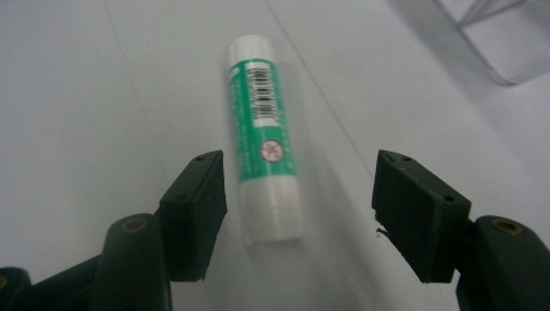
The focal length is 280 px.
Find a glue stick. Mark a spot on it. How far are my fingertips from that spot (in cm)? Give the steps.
Where the fingertips would meet: at (296, 171), depth ≈ 11.2 cm
Glue stick: at (270, 198), depth ≈ 11.0 cm
Ahead = object depth − fingertip depth = 11.0 − 11.2 = -0.2 cm
Right of the fingertips ≈ -1.0 cm
Down from the fingertips ≈ 1.0 cm
Straight-line distance = √(ahead² + right² + down²) = √((-0.2)² + (-1.0)² + 1.0²) = 1.4 cm
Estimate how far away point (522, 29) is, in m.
0.152
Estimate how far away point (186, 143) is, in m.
0.147
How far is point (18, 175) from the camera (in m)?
0.145
